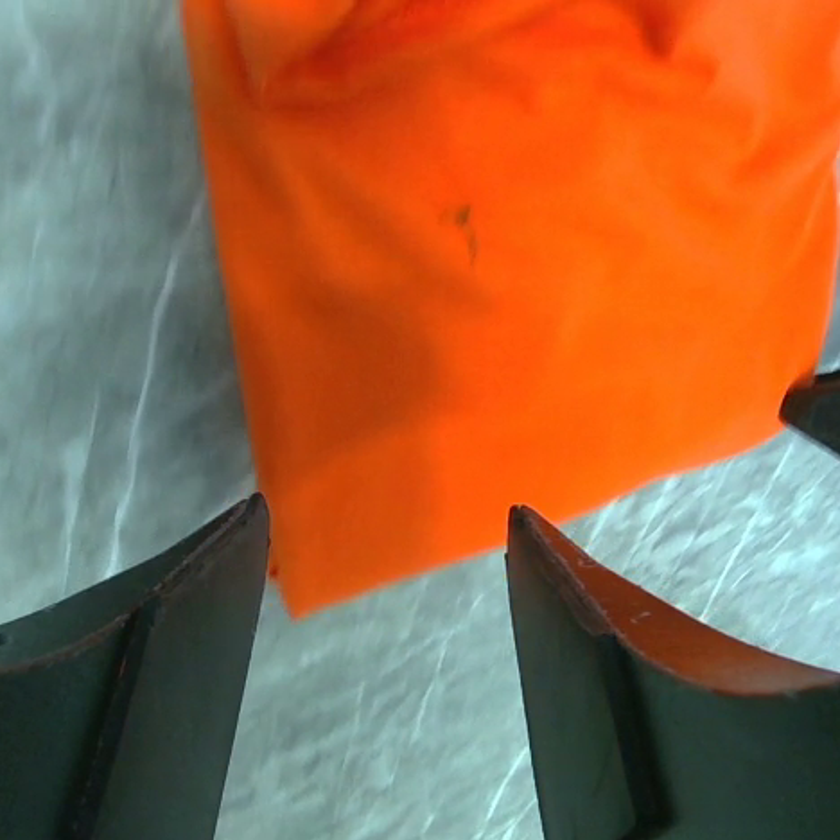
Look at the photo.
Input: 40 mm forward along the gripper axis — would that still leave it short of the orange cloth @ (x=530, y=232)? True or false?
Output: True.
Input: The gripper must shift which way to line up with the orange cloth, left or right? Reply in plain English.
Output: It's right for the orange cloth.
